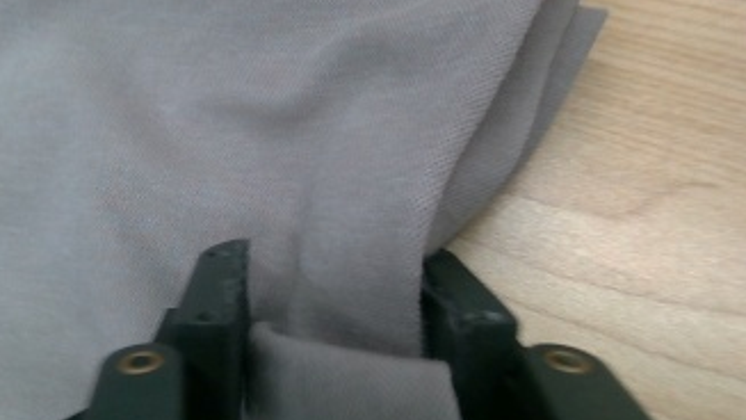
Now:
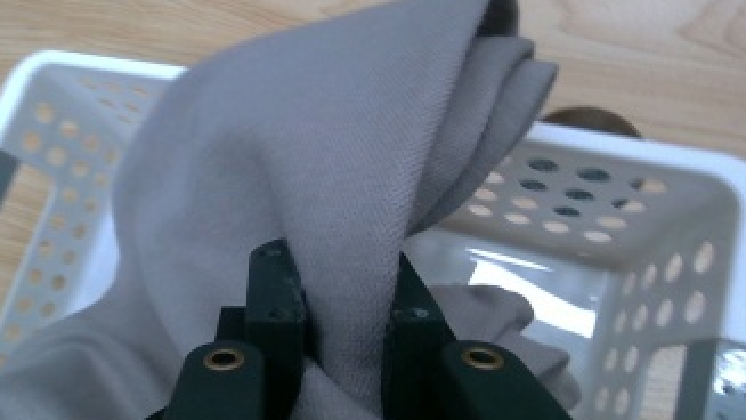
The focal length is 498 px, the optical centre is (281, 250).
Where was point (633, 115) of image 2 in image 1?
out of view
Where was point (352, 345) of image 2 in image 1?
moved
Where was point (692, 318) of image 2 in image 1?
out of view
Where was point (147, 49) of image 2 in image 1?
out of view
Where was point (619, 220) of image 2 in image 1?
out of view
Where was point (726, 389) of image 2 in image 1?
out of view
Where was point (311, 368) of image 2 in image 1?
moved
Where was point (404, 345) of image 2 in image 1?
on the gripper
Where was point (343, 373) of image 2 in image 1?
moved
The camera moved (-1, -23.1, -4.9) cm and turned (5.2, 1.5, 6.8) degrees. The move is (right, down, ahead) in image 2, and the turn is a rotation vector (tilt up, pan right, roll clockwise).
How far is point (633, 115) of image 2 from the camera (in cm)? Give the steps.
In image 1: out of view, so can't triangulate
Depth: about 20.4 cm
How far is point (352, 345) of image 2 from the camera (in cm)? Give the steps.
In image 1: it moved, so can't triangulate
Depth: about 8.3 cm
